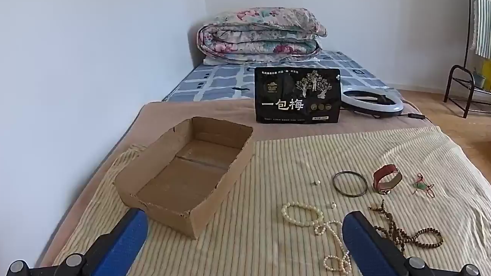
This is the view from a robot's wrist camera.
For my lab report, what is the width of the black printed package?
It's about 15.2 centimetres across.
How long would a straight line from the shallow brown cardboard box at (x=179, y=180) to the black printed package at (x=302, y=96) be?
Somewhere around 38.2 centimetres.
